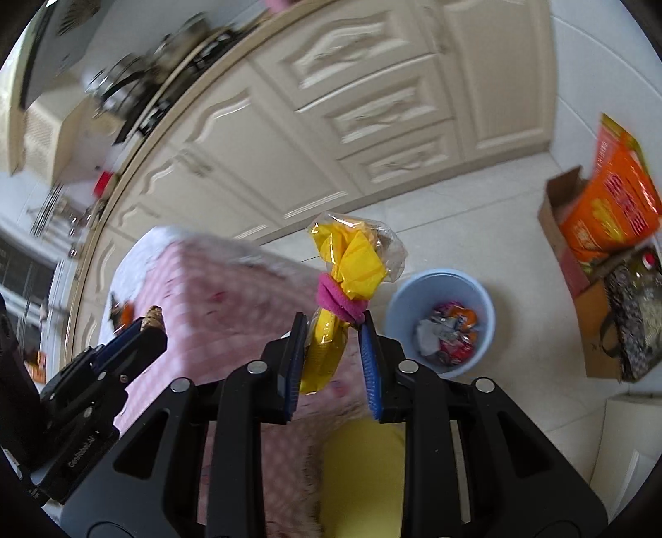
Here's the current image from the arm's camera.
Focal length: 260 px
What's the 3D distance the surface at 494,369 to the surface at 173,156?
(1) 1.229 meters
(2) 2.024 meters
1

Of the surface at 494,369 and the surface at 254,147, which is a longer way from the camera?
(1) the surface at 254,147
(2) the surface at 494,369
1

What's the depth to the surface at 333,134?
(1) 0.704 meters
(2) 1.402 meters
1

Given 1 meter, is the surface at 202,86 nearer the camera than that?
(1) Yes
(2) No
1

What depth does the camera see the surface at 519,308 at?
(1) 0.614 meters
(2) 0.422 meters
1

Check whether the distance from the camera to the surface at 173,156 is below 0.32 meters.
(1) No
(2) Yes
1

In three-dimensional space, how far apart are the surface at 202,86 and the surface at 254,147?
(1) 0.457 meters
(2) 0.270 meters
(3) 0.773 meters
2

